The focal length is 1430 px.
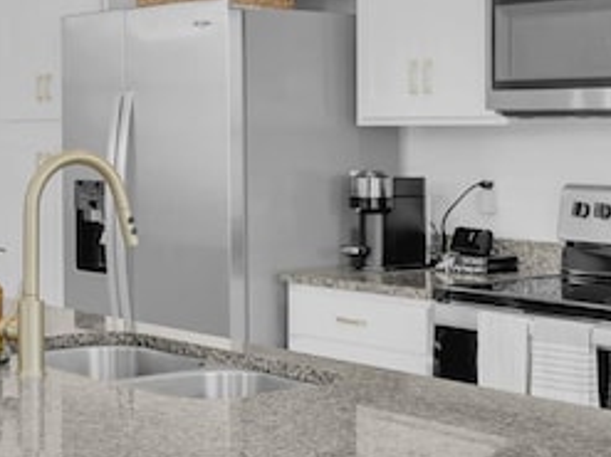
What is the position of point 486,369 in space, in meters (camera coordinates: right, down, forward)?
(0.48, 0.38, 3.95)

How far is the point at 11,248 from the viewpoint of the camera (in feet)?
18.8

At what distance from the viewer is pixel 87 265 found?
5.08 meters

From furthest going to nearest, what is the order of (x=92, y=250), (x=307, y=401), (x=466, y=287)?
1. (x=92, y=250)
2. (x=466, y=287)
3. (x=307, y=401)

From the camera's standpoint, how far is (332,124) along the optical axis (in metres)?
4.74

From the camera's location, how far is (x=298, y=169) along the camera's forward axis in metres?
4.65

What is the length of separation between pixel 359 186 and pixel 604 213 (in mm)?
835

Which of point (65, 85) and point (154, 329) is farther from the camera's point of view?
point (65, 85)

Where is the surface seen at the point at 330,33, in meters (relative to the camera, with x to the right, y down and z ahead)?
(0.08, -0.65, 4.73)

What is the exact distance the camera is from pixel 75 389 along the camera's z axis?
232cm

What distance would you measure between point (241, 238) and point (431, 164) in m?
0.78

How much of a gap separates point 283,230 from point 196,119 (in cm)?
45

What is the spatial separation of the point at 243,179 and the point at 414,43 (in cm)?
68

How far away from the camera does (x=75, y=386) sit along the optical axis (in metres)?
2.34

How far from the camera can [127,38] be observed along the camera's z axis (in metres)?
4.84

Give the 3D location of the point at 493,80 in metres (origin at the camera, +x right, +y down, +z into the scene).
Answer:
(0.54, -0.43, 4.23)

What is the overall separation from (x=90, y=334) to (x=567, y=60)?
5.81 ft

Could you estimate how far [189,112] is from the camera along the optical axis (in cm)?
461

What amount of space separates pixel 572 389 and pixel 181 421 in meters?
1.85

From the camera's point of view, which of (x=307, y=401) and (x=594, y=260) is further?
(x=594, y=260)

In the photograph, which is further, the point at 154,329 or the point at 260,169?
the point at 260,169

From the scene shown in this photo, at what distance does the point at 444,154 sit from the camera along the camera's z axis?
485 centimetres

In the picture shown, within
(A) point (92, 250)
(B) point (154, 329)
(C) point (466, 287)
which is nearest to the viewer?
(B) point (154, 329)
